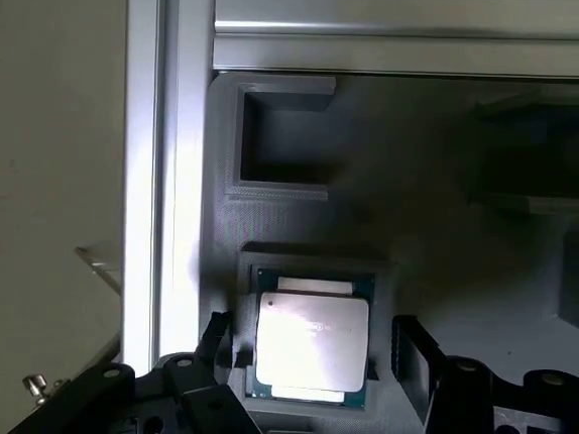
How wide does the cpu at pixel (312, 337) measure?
4.2 cm.
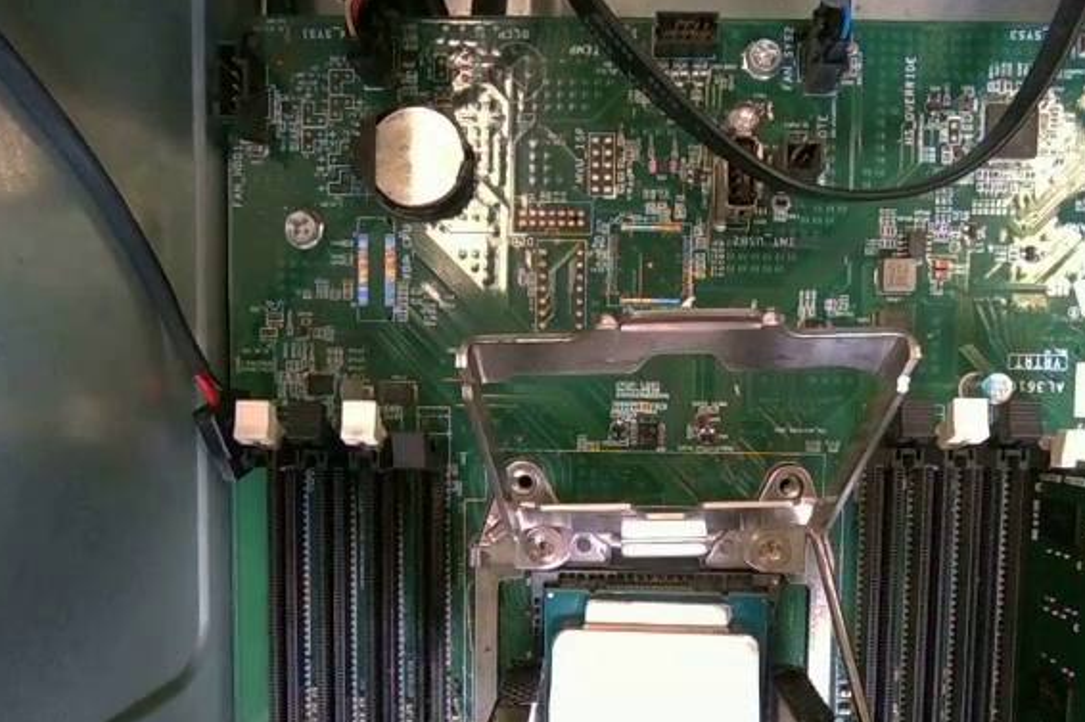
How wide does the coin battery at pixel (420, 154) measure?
2.1 cm.
